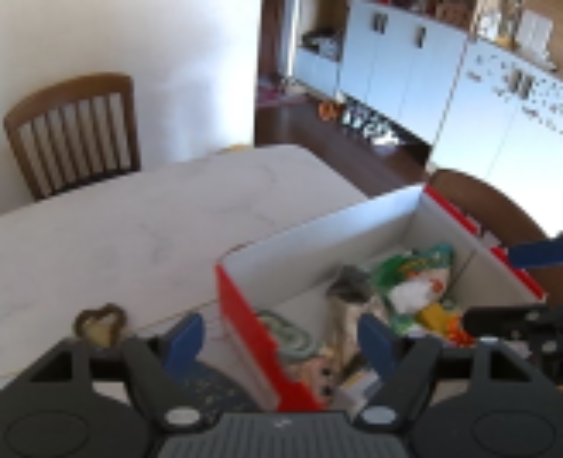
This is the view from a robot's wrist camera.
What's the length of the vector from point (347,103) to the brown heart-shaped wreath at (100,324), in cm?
Looks like 258.9 cm.
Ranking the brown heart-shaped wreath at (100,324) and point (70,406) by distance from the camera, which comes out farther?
The brown heart-shaped wreath at (100,324) is the farther one.
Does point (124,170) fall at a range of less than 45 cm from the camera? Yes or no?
no
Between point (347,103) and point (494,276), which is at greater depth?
It's point (347,103).
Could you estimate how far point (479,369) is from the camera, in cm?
The depth is 7.0 cm.
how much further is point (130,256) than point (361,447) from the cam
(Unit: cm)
35.6 cm.
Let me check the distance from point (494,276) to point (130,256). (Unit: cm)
That's roughly 45.3 cm.
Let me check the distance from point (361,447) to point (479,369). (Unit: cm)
Roughly 4.4 cm in a straight line.
